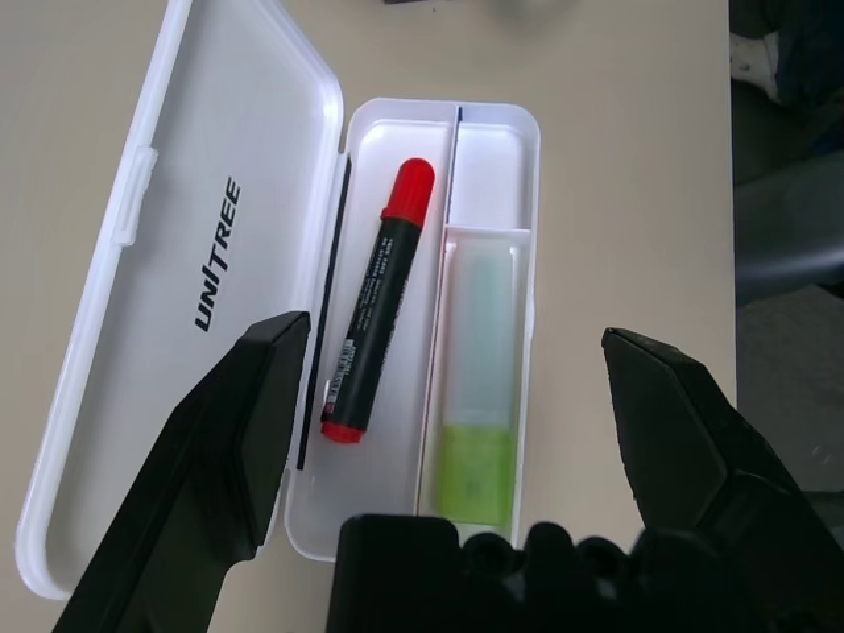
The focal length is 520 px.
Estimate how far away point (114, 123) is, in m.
0.26
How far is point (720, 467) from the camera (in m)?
0.08
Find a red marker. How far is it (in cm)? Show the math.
Location: (376, 317)
Opposite edges: (337, 441), (417, 158)
Apparent span = √((417 - 337)² + (441 - 158)²) = 294 px
Real span ≈ 12.5 cm
Distance = focal length × real span / apparent span = 520 × 12.5 / 294 = 22.1 cm
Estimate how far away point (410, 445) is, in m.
0.20
